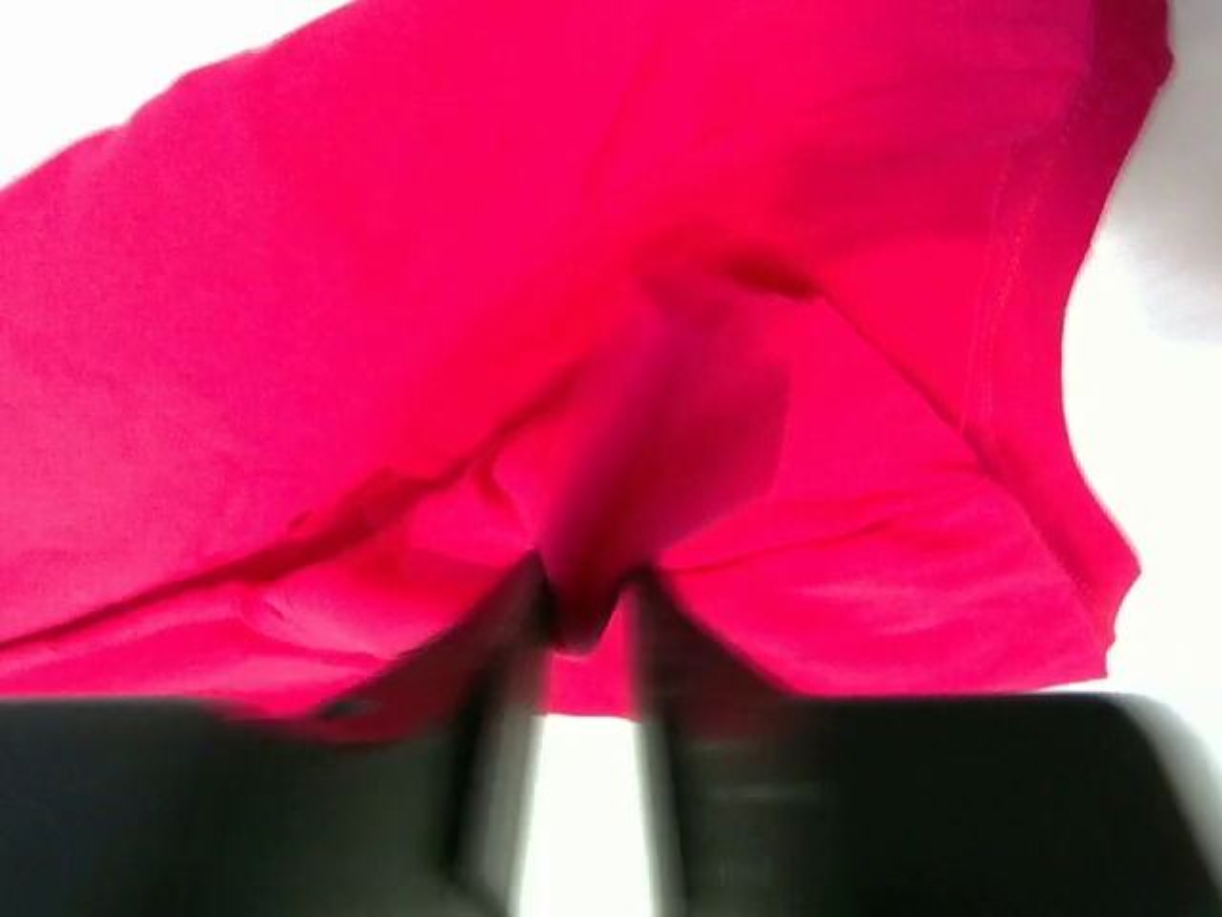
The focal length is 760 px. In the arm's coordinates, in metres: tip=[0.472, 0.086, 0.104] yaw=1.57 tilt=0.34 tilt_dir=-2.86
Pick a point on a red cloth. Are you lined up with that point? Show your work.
Red cloth: pixel (443, 287)
Going straight down, the gripper lands at: (605, 477)
Gap right in the image: about -0.041 m
Gap up in the image: about 0.036 m
Image right, in the arm's axes = (cos(yaw), sin(yaw)) = (cos(1.57), sin(1.57)) = (0.001, 1.000)
Image up, in the arm's axes = (-sin(yaw), cos(yaw)) = (-1.000, 0.001)
Move = gap right * image right + gap up * image up = -0.041 * (0.001, 1.000) + 0.036 * (-1.000, 0.001) = (-0.036, -0.041) m
New position = tip + move = (0.472, 0.086) + (-0.036, -0.041) = (0.436, 0.045) m
Length of the move = sqrt((-0.036)^2 + (-0.041)^2) = 0.055 m
Lined up (within 0.02 m)? 0.055 >= 0.02, so no
